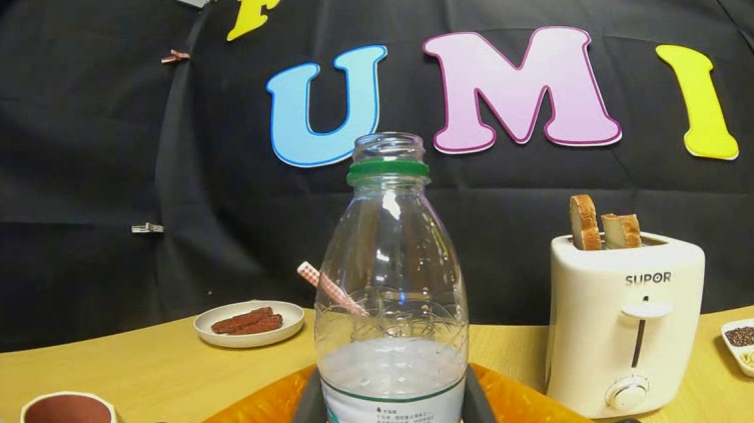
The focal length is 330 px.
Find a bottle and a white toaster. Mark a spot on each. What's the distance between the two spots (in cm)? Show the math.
Bottle: pixel (391, 324), depth ~ 10.1 cm
White toaster: pixel (626, 289), depth ~ 17.7 cm
Gap in the image plane ~ 15.3 cm
Depth gap = 17.7 - 10.1 = 7.6 cm
Straight-line distance = sqrt(gap in the image plane**2 + depth gap**2) = sqrt(15.3**2 + 7.6**2) = 17.1 cm
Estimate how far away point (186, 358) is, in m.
0.391
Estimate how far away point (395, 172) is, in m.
0.110
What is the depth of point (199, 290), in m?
0.869
